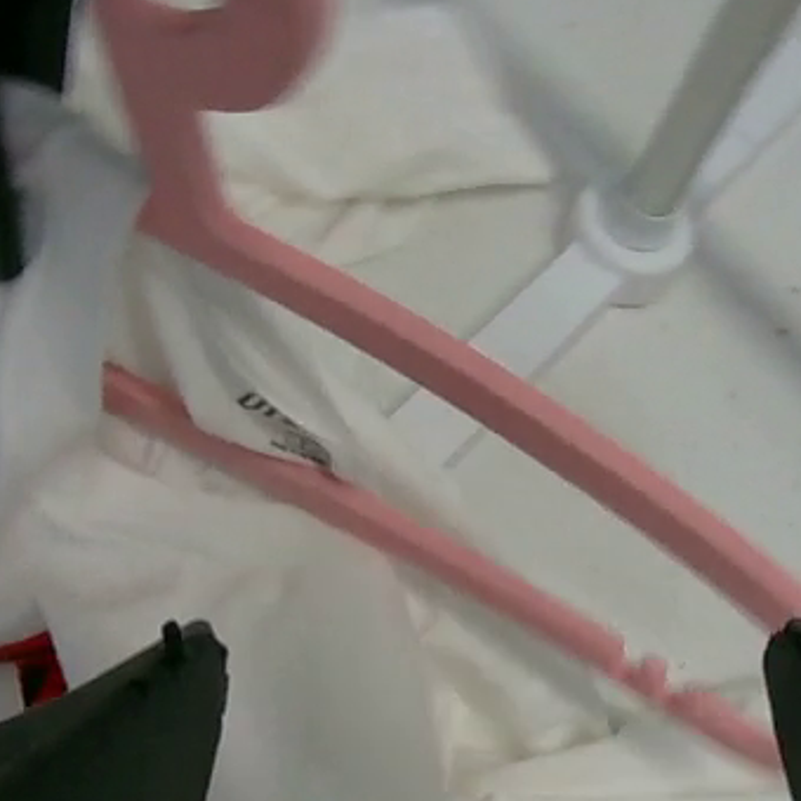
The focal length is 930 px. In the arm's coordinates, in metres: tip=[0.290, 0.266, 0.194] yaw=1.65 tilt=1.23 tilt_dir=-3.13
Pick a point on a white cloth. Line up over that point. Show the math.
White cloth: pixel (404, 123)
Where the gripper would land: (392, 767)
Error right in the image ≈ -0.006 m
Error up in the image ≈ 0.288 m
Image right, in the arm's axes = (cos(yaw), sin(yaw)) = (cos(1.65), sin(1.65)) = (-0.079, 0.997)
Image up, in the arm's axes = (-sin(yaw), cos(yaw)) = (-0.997, -0.079)
Move = error right * image right + error up * image up = -0.006 * (-0.079, 0.997) + 0.288 * (-0.997, -0.079) = (-0.287, -0.029) m
New position = tip + move = (0.290, 0.266) + (-0.287, -0.029) = (0.003, 0.237) m
Length of the move = sqrt((-0.287)^2 + (-0.029)^2) = 0.288 m
Lined up to begin with (within 0.02 m)? 0.288 >= 0.02, so no
